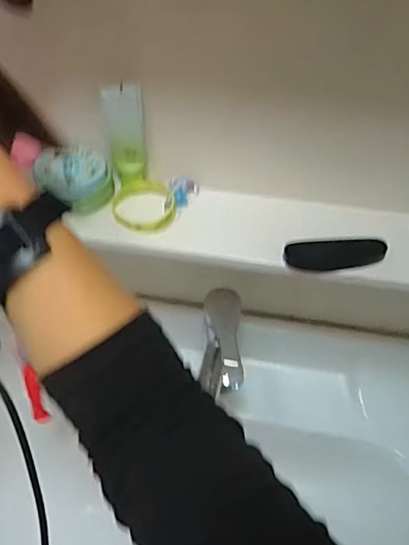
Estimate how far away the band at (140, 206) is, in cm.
54.5
